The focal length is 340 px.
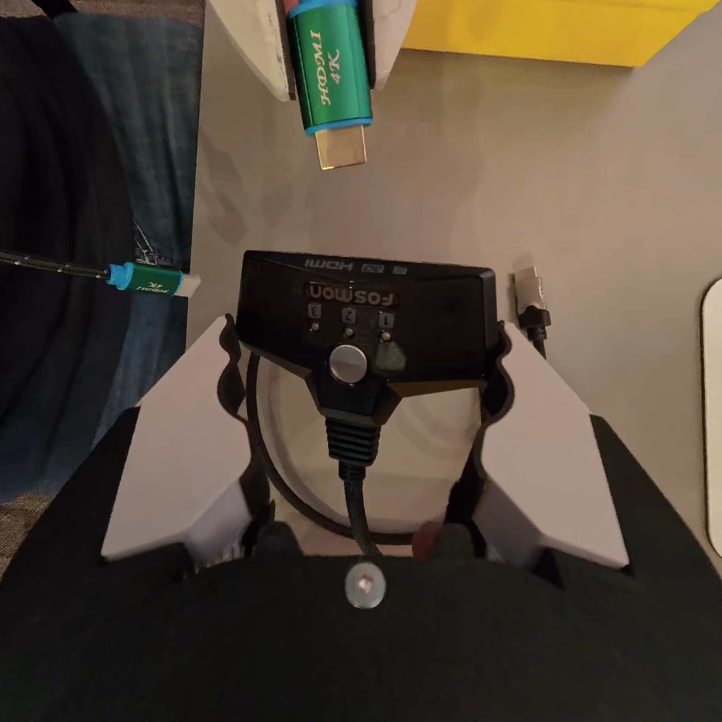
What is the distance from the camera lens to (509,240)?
270 mm

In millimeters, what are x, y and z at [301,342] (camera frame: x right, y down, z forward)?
(-22, -7, 127)

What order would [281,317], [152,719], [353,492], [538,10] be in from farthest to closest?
[538,10], [353,492], [281,317], [152,719]

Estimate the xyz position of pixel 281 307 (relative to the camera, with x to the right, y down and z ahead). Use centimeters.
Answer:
(-3.0, -2.0, 12.8)

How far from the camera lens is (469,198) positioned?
0.27 metres

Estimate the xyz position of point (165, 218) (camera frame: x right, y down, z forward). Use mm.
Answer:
(-169, -124, 293)

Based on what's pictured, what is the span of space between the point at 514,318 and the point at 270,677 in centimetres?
27.4

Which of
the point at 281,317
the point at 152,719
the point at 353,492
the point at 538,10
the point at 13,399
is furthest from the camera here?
the point at 13,399

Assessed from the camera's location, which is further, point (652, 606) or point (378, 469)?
point (378, 469)

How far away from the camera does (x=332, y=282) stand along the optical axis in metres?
0.12

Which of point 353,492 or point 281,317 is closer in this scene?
point 281,317

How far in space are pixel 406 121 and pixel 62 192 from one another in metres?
0.26

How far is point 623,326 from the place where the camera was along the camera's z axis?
0.884 feet

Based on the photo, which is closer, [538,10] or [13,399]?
[538,10]

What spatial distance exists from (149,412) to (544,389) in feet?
0.33

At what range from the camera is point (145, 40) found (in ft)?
0.92

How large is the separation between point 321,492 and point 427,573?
23.5cm

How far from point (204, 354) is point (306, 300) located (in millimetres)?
39

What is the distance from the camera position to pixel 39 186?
0.760ft

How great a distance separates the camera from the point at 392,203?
0.27 metres

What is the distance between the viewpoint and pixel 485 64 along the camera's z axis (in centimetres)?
26.7

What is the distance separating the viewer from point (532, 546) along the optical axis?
6.2cm

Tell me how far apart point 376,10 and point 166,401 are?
0.366 feet
